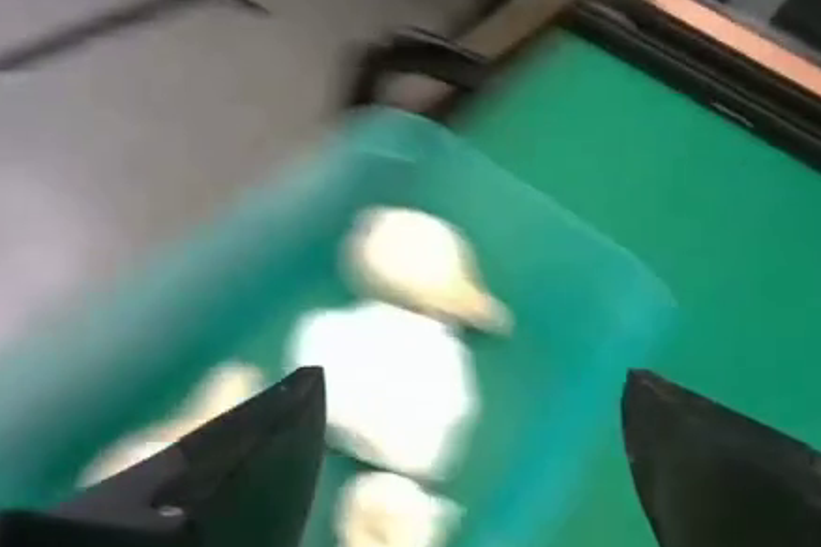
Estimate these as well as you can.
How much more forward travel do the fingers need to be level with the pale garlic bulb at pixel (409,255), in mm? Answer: 122
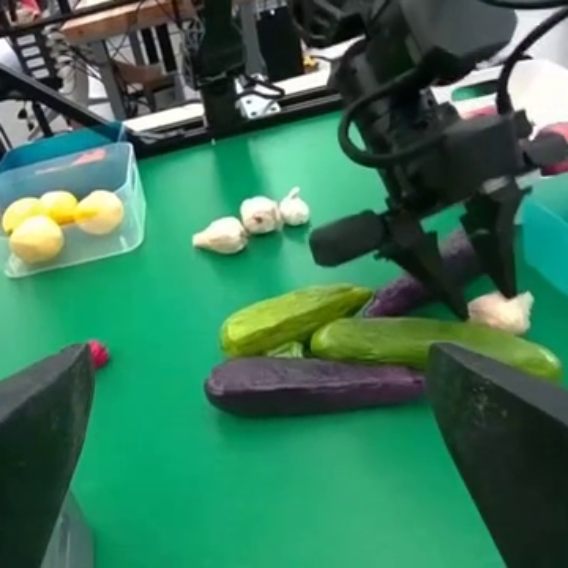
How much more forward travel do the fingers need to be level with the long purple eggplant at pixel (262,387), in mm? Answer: 227
